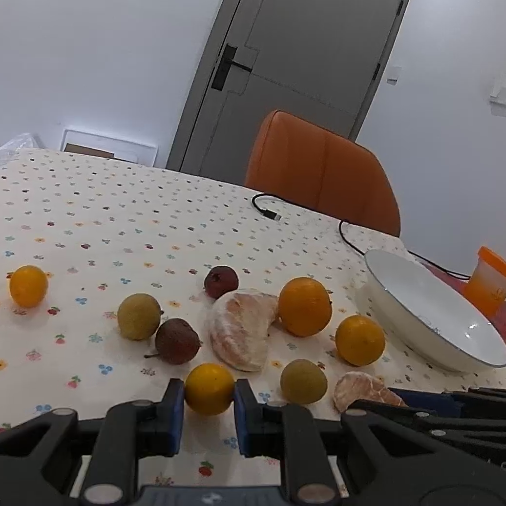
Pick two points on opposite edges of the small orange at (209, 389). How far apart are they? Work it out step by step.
Real size ≈ 2.3 cm
Endpoints: (209, 363), (209, 415)
Apparent size = 415 - 363 = 52 px
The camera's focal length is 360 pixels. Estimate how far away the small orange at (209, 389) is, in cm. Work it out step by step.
Distance from the camera = focal length * real size / apparent size = 360 * 2.3 / 52 = 15.9 cm
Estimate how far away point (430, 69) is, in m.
1.150
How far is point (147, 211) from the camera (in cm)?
37.6
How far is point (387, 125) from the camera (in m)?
1.453
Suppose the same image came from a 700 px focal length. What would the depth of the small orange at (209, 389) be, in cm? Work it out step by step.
Distance from the camera = focal length * real size / apparent size = 700 * 2.3 / 52 = 31.0 cm
